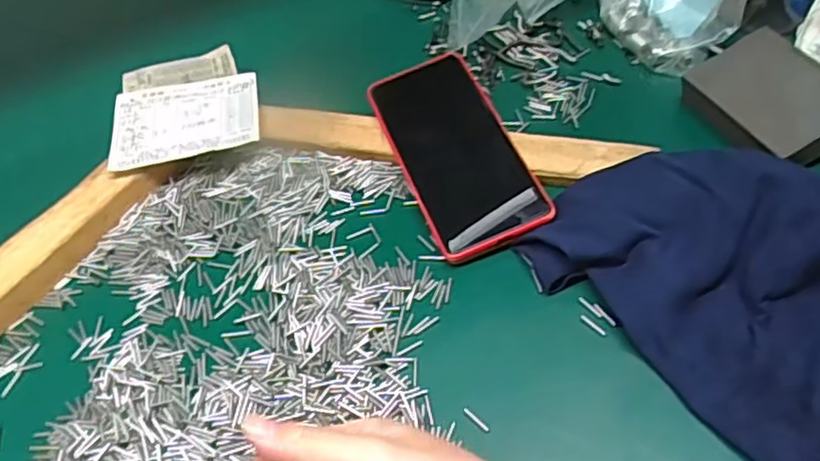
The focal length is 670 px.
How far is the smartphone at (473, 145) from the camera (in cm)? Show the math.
Edges: (419, 64), (504, 244)
Physical size across the view ≈ 13.8 cm
Apparent size = sqrt((504 - 419)^2 + (244 - 64)^2) = 199 px
Depth = focal length * physical size / apparent size = 670 * 13.8 / 199 = 46.5 cm
